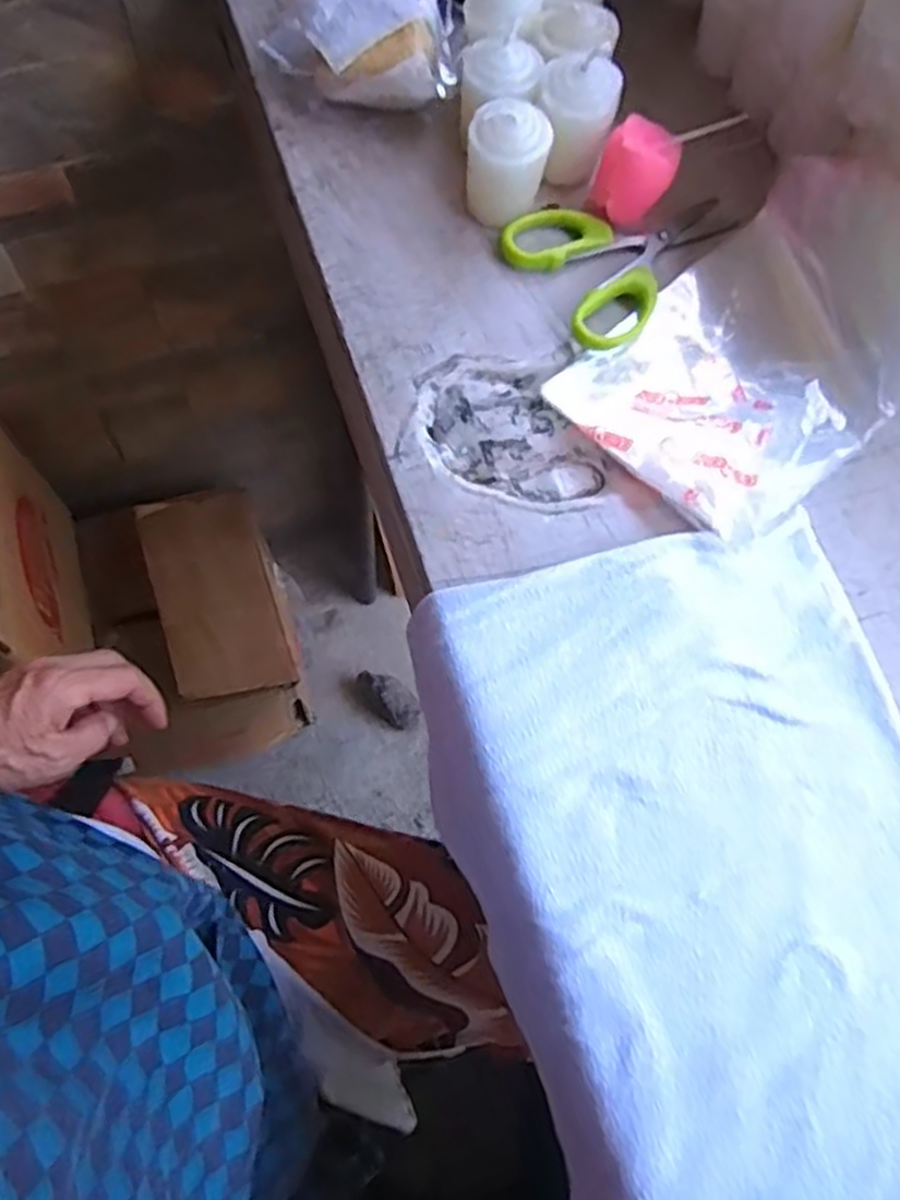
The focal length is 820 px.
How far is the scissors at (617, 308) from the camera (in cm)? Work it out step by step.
Edge pixels: (501, 229), (735, 229)
True size parallel to the image plane ≈ 11.3 cm
Size in pixels = 735 - 501 = 234 px
Distance from the camera = focal length × true size / size in pixels = 820 × 11.3 / 234 = 39.6 cm
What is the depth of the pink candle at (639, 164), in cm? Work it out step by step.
Edge pixels: (660, 125), (610, 224)
True size parallel to the image plane ≈ 5.3 cm
Size in pixels = √((660 - 610)² + (224 - 125)²) = 111 px
Distance from the camera = focal length × true size / size in pixels = 820 × 5.3 / 111 = 39.2 cm
